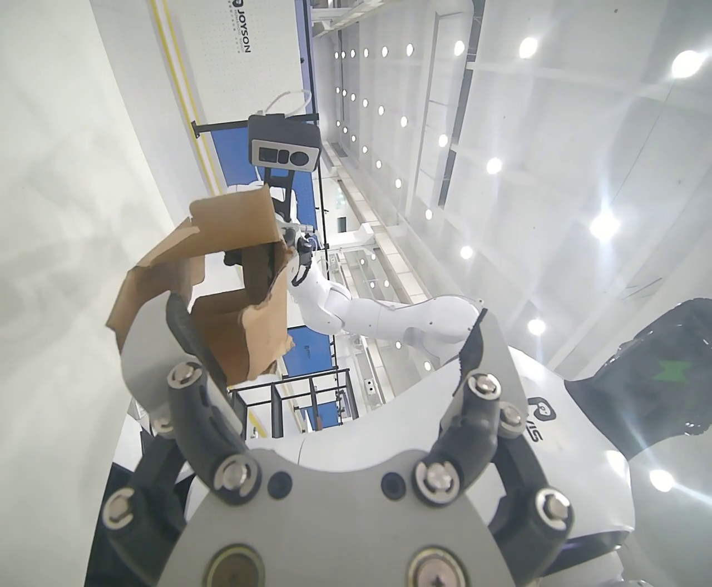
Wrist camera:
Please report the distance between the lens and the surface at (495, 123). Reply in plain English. The surface at (495, 123) has a depth from the camera of 13.6 feet.
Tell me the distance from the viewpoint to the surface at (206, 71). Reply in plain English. From the viewpoint of this photo, the surface at (206, 71) is 6.9 feet away.
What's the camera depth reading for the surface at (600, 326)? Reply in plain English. The range from the camera to the surface at (600, 326) is 11.9 feet.
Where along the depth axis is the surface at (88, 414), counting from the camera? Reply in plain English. Measured from the camera, the surface at (88, 414) is 0.9 feet away.
